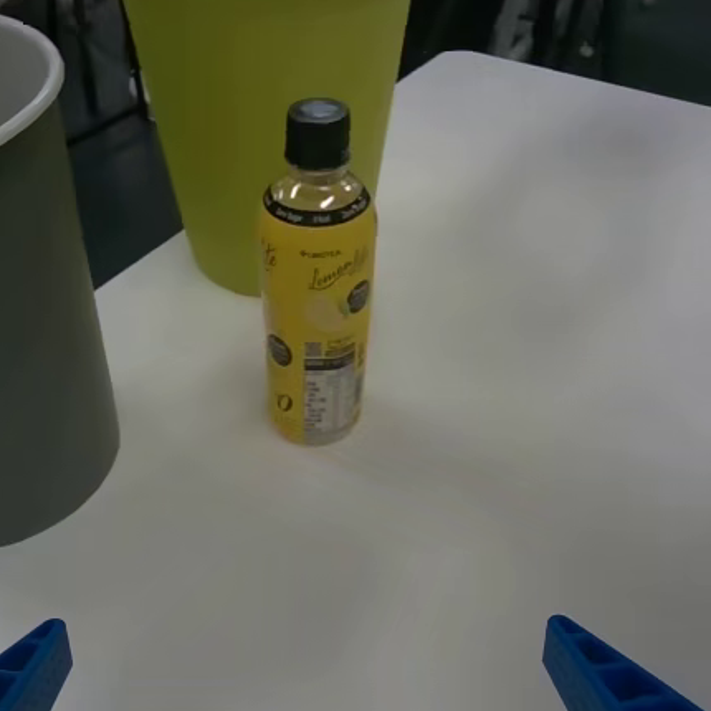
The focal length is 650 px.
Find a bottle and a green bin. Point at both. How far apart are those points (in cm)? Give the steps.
Bottle: pixel (316, 275), depth ≈ 32.9 cm
Green bin: pixel (262, 76), depth ≈ 39.2 cm
Offset across the image ≈ 14.2 cm
Depth offset = 39.2 - 32.9 = 6.3 cm
Total distance = √(offset across the image² + depth offset²) = √(14.2² + 6.3²) = 15.5 cm
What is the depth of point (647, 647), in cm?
34.7
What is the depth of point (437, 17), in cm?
128.2
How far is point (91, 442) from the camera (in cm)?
38.5
